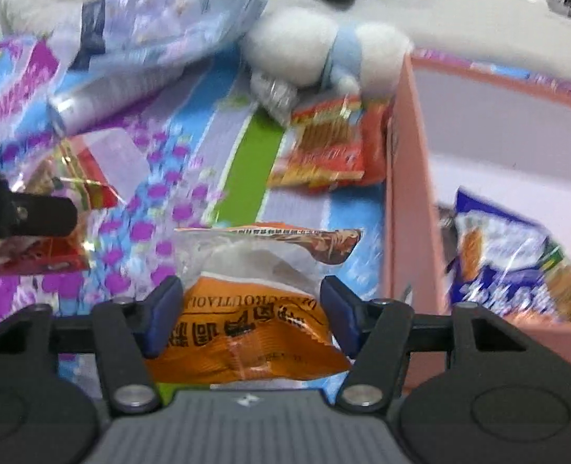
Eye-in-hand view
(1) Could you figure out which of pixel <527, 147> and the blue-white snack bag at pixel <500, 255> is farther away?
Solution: pixel <527, 147>
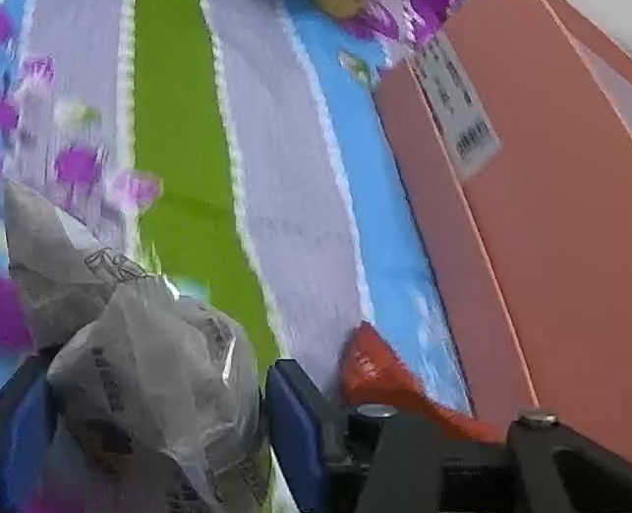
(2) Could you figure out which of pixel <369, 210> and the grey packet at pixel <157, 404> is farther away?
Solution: pixel <369, 210>
